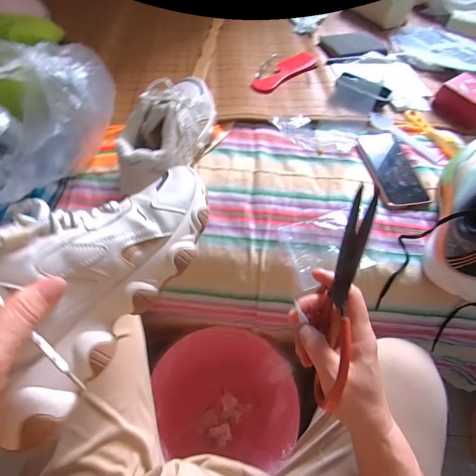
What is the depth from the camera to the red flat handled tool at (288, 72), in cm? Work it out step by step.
Edges: (253, 89), (314, 55)
Actual size parallel to the image plane ≈ 16.1 cm
Apparent size = √((314 − 253)² + (89 − 55)²) = 70 px
Focal length ≈ 300 px
Distance from the camera = focal length × actual size ÷ apparent size = 300 × 16.1 ÷ 70 = 69.0 cm
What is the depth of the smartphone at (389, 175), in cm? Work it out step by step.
Edges: (367, 134), (409, 207)
Actual size parallel to the image plane ≈ 14.5 cm
Apparent size = √((409 − 367)² + (207 − 134)²) = 84 px
Distance from the camera = focal length × actual size ÷ apparent size = 300 × 14.5 ÷ 84 = 51.8 cm
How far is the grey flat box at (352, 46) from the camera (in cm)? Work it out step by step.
Edges: (318, 45), (383, 41)
Actual size parallel to the image plane ≈ 16.2 cm
Apparent size = √((383 − 318)² + (45 − 41)²) = 65 px
Distance from the camera = focal length × actual size ÷ apparent size = 300 × 16.2 ÷ 65 = 74.8 cm
